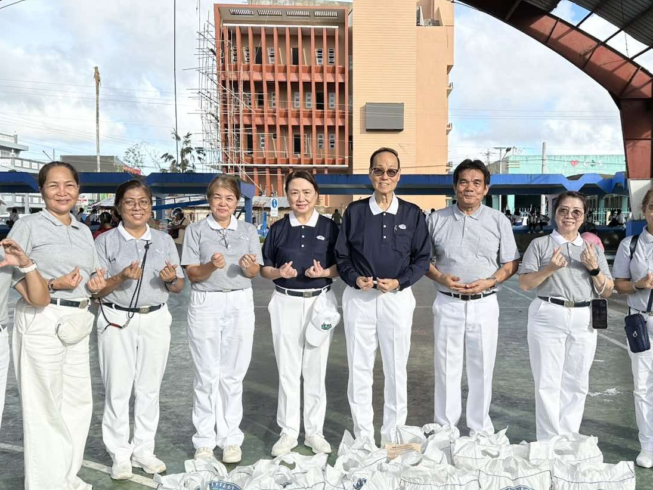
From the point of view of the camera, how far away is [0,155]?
253 ft

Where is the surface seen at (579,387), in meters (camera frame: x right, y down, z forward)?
(1.60, 0.90, 3.67)

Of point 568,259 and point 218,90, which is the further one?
point 218,90

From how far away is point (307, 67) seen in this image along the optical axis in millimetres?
46578

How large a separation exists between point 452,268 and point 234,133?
44.0 meters

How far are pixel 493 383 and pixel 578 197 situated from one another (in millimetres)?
2609

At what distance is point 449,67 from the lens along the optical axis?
49.6 metres

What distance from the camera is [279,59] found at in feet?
155

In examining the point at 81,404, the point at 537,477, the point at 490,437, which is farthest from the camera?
the point at 81,404

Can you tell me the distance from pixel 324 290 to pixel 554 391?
5.33 ft

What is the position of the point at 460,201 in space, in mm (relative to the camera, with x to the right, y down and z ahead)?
(892, -291, 3913)

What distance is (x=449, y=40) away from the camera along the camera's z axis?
159 ft

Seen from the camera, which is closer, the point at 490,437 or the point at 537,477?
the point at 537,477

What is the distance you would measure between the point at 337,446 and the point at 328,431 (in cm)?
34

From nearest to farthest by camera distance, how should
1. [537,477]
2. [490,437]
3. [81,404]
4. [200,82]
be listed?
1. [537,477]
2. [490,437]
3. [81,404]
4. [200,82]

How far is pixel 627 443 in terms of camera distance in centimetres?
411

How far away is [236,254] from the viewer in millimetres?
4000

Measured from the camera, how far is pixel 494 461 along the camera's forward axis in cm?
251

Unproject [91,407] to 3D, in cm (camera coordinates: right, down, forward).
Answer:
(-133, 93, 353)

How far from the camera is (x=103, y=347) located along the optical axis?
3.71m

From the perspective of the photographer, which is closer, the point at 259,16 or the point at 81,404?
the point at 81,404

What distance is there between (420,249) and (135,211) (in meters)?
1.79

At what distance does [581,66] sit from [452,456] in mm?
18077
